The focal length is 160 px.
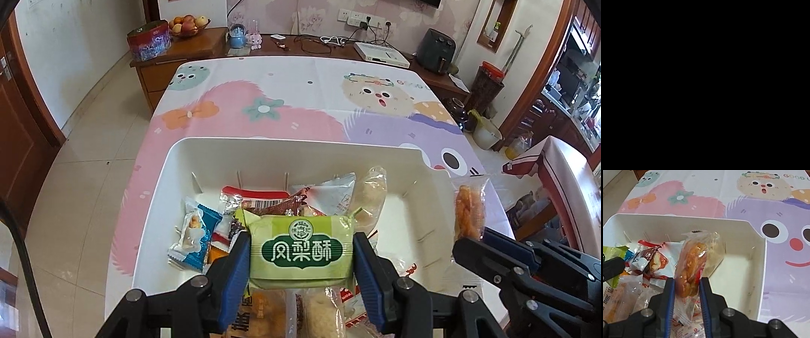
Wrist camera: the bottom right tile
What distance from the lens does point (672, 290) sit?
100 millimetres

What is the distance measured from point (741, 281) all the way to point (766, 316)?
0.077 meters

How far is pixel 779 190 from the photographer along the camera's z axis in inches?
15.82

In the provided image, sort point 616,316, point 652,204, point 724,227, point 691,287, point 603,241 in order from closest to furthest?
1. point 691,287
2. point 616,316
3. point 724,227
4. point 603,241
5. point 652,204

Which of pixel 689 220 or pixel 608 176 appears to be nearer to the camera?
pixel 689 220

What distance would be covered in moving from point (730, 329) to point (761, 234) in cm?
28.6

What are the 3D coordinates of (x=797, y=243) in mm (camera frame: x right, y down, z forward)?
(199, -19, 302)

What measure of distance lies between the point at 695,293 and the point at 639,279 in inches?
5.50

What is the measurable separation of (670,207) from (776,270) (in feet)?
1.028

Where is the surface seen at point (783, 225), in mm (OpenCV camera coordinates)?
(181, -62, 333)

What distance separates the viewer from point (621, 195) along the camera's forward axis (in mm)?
1778

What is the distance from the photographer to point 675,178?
510 millimetres

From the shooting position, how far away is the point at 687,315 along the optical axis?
0.436 ft

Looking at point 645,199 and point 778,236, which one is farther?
point 645,199

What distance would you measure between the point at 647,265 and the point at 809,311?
29.5cm

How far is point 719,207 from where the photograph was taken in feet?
1.280

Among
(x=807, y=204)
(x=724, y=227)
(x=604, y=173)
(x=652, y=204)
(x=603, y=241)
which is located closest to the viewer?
(x=724, y=227)

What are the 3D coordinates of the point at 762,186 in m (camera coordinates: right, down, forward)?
(0.172, -0.197, 0.422)

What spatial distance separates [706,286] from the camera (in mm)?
109

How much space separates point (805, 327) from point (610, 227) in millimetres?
433

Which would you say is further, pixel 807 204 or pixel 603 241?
pixel 807 204

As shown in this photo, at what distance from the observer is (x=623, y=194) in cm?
180.0

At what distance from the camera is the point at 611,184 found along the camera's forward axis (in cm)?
198.0
